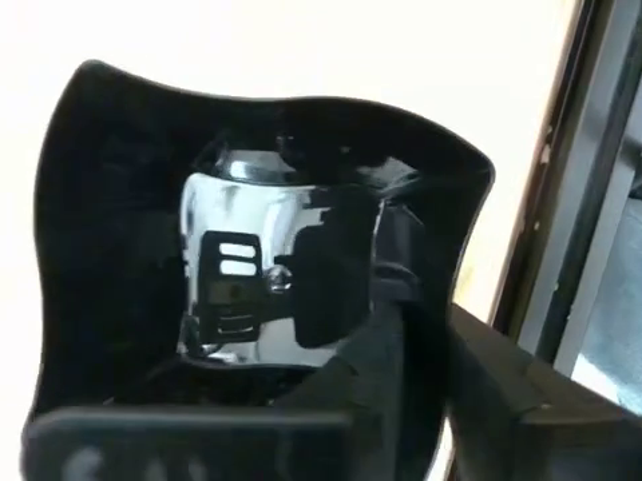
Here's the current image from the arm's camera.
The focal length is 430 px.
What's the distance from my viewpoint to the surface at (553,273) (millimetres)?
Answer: Its depth is about 116mm.
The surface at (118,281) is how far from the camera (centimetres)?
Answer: Its depth is about 11.8cm.
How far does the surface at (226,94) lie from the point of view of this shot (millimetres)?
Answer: Roughly 118mm.
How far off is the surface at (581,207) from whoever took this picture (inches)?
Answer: I'd estimate 4.5in.
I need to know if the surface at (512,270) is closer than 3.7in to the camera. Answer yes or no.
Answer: no
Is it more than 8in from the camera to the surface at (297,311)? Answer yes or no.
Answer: no
